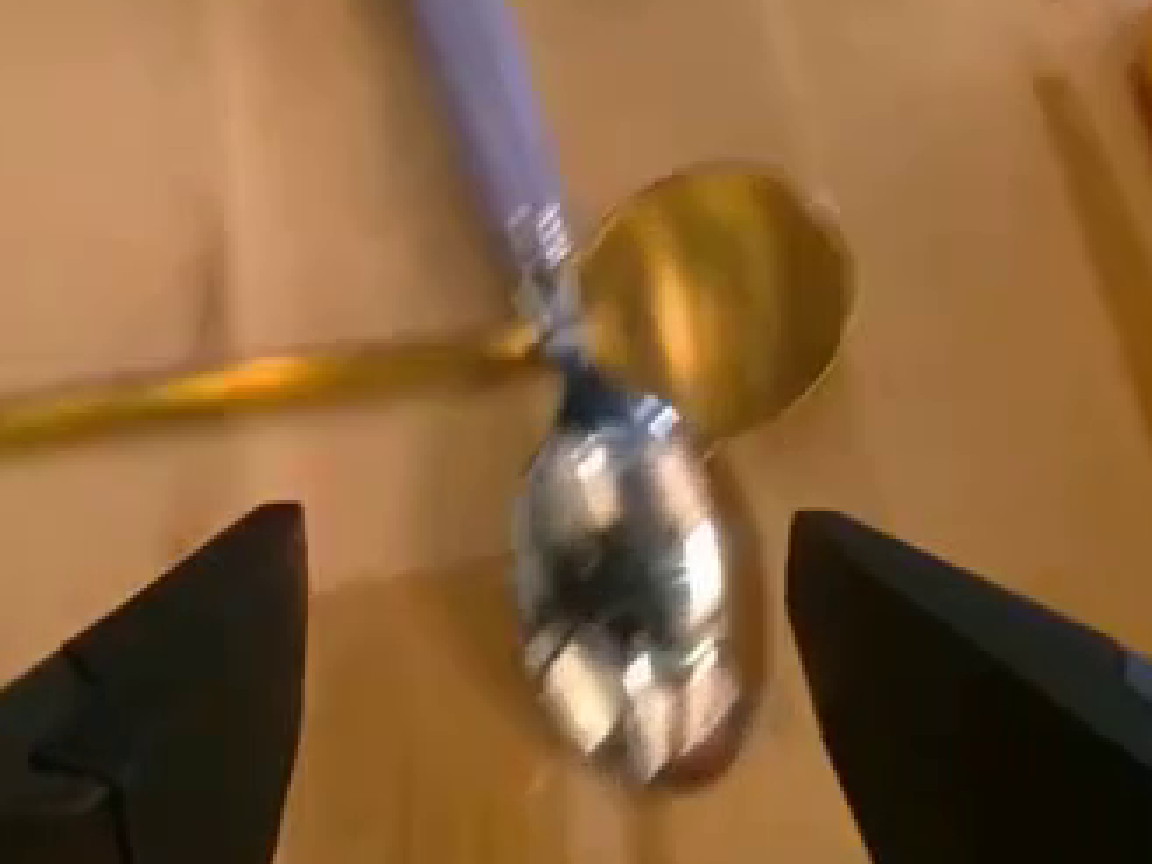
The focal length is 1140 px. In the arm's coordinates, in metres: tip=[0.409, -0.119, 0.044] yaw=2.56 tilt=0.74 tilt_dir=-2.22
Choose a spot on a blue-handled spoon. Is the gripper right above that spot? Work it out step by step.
Blue-handled spoon: pixel (621, 568)
Going straight down, the gripper lands at: (528, 618)
Offset right in the picture ≈ 0.011 m
Offset up in the picture ≈ 0.005 m
Picture right, in the arm's axes = (cos(yaw), sin(yaw)) = (cos(2.56), sin(2.56)) = (-0.836, 0.549)
Picture up, in the arm's axes = (-sin(yaw), cos(yaw)) = (-0.549, -0.836)
Move = offset right · picture right + offset up · picture up = 0.011 · (-0.836, 0.549) + 0.005 · (-0.549, -0.836) = (-0.012, 0.002) m
Goal = tip + move = (0.409, -0.119) + (-0.012, 0.002) = (0.397, -0.117) m
Length of the move = √((-0.012)² + 0.002²) = 0.012 m
Lined up (within 0.02 m)? 0.012 < 0.02, so yes
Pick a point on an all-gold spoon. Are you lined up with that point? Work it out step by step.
All-gold spoon: pixel (208, 393)
Going straight down, the gripper lands at: (528, 618)
Offset right in the picture ≈ -0.046 m
Offset up in the picture ≈ 0.031 m
Picture right, in the arm's axes = (cos(yaw), sin(yaw)) = (cos(2.56), sin(2.56)) = (-0.836, 0.549)
Picture up, in the arm's axes = (-sin(yaw), cos(yaw)) = (-0.549, -0.836)
Move = offset right · picture right + offset up · picture up = -0.046 · (-0.836, 0.549) + 0.031 · (-0.549, -0.836) = (0.021, -0.051) m
Goal = tip + move = (0.409, -0.119) + (0.021, -0.051) = (0.430, -0.170) m
Length of the move = √(0.021² + (-0.051)²) = 0.055 m
Lined up (within 0.02 m)? 0.055 ≥ 0.02, so no
